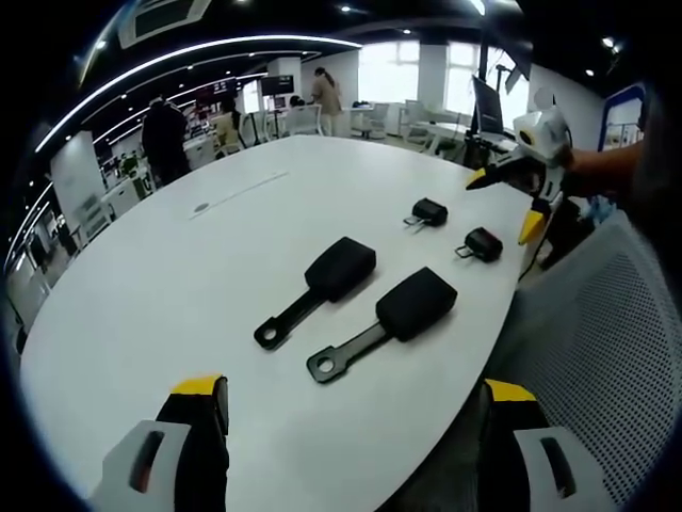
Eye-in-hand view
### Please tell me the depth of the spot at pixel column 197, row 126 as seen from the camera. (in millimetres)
2026 mm

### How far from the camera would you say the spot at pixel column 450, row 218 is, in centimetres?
36.1 cm

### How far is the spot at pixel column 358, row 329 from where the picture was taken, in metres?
0.216 m

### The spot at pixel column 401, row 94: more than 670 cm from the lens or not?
no

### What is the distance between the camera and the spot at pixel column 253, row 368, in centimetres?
18.4 cm

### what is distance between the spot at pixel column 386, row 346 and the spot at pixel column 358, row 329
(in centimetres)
3.2 cm

